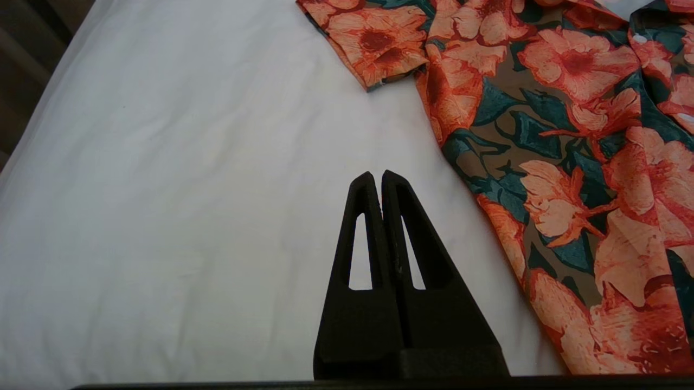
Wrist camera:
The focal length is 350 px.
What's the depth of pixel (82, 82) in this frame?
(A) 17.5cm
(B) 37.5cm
B
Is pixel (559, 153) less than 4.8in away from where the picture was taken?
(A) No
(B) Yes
A
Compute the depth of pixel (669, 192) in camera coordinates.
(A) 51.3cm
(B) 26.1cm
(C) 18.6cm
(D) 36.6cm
B
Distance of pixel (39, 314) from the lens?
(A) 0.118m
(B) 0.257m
B
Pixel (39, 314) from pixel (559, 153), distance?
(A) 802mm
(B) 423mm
B
